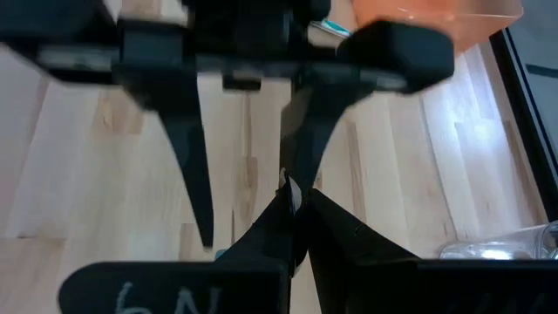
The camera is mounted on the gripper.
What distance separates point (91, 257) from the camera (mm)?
223
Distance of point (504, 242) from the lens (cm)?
30.2
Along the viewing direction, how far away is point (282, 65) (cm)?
12.7
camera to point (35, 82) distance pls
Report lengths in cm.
26.0
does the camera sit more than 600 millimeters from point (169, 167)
No
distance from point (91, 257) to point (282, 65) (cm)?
21.6
